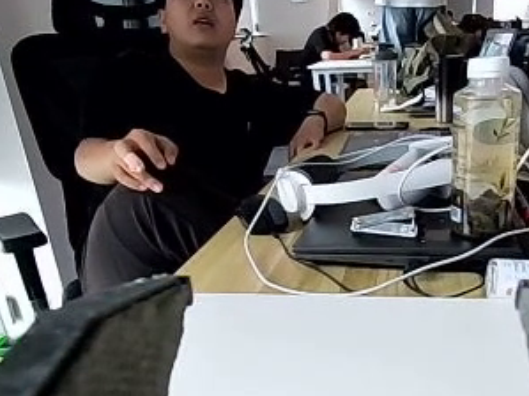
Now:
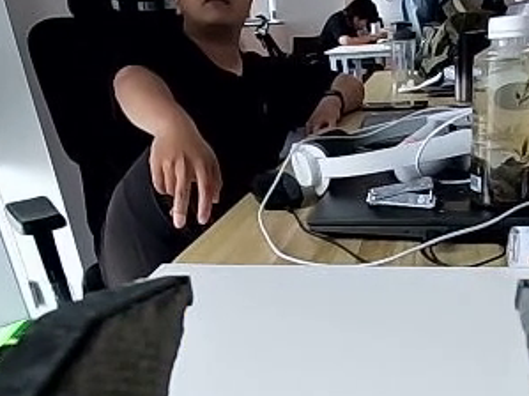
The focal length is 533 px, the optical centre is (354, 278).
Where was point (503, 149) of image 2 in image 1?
[481, 181]
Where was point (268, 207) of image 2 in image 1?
[253, 233]
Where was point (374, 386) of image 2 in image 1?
out of view
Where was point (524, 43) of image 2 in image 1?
[501, 83]
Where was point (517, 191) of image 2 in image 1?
[495, 222]
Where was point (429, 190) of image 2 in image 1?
[410, 219]
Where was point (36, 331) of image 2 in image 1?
on the gripper
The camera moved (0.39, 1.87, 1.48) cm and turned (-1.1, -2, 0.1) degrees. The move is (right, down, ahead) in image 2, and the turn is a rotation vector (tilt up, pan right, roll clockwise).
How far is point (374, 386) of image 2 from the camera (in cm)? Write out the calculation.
Same point in image 1: out of view, so can't triangulate
Depth ≈ 35.3 cm
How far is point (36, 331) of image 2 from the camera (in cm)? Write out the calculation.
Same point in image 1: it moves with the camera, so can't triangulate
Depth ≈ 6.9 cm
